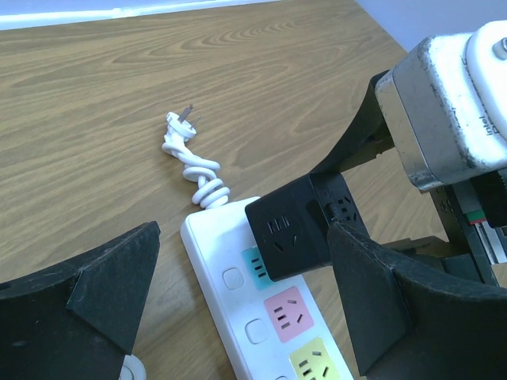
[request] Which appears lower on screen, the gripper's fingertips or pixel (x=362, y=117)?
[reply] The gripper's fingertips are lower in the shot.
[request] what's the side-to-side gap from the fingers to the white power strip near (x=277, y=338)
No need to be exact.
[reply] Maybe 2 cm to the right.
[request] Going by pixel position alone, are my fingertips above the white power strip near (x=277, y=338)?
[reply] Yes.
